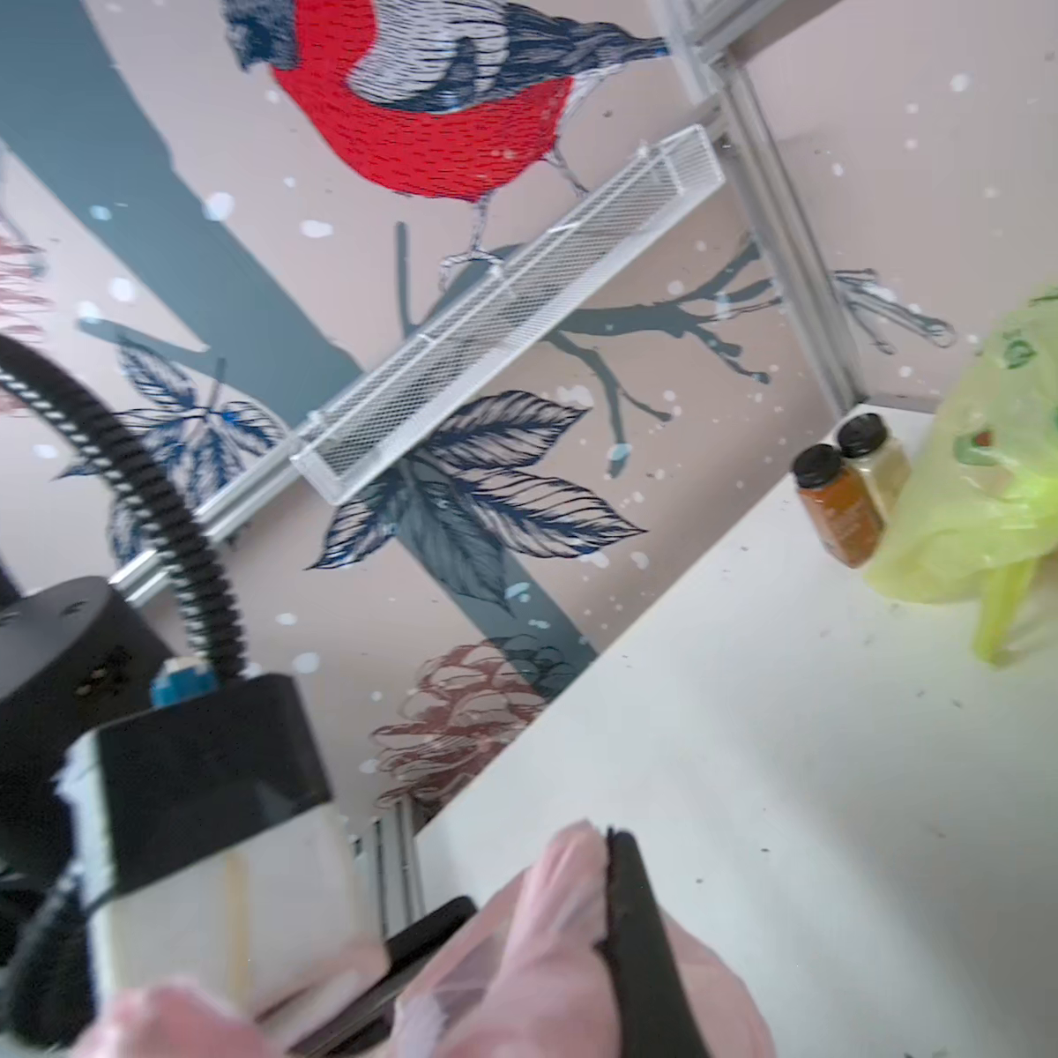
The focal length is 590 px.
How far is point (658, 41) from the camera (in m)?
0.61
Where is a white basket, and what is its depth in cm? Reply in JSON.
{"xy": [391, 409], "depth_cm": 55.1}
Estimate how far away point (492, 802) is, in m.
0.62
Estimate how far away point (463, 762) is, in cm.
73.7
